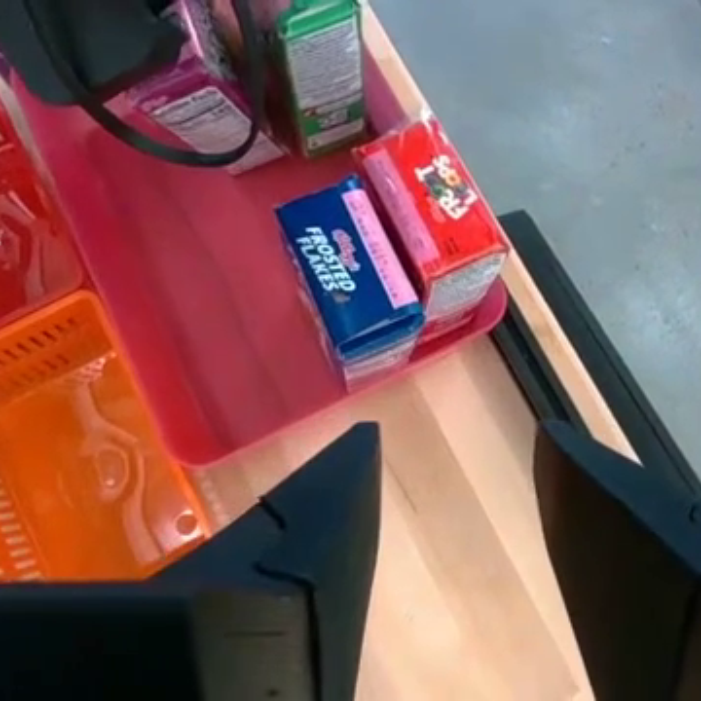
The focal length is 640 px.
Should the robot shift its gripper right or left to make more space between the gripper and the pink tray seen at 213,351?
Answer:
Right
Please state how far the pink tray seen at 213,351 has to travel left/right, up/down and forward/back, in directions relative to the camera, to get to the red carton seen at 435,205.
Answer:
12.8 cm right, 6.1 cm up, 11.3 cm back
